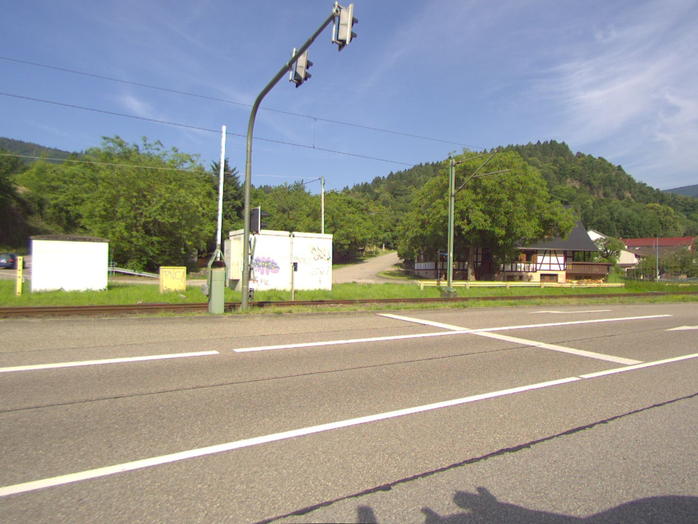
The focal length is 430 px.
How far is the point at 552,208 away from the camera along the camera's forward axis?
128ft

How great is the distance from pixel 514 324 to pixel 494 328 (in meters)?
1.03

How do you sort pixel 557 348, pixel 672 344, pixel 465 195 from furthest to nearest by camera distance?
pixel 465 195 > pixel 672 344 > pixel 557 348

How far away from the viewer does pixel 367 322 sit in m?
10.4

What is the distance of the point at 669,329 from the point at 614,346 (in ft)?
13.1

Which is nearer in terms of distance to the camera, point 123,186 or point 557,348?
point 557,348

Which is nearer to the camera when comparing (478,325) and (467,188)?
(478,325)

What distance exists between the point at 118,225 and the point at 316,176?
18.0 meters

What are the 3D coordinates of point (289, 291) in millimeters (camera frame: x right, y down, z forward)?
(-2728, 1333, 19702)

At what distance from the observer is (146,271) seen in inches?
1512

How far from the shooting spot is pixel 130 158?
1506 inches

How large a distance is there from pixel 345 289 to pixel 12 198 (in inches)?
2862

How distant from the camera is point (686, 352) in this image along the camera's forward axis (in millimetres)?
7951

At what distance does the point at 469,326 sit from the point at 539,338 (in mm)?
1672

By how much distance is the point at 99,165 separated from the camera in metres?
34.7

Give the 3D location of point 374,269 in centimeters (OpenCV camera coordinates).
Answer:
(313, 91, 5268)

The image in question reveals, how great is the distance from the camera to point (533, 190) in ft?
127

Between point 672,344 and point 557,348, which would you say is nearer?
point 557,348

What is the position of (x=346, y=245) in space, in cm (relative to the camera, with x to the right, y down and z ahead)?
(-41, -248, 6875)

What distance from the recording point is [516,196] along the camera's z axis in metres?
36.2

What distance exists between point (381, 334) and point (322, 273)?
14780 millimetres

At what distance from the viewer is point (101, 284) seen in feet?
62.0

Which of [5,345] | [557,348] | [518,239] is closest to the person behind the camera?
[5,345]
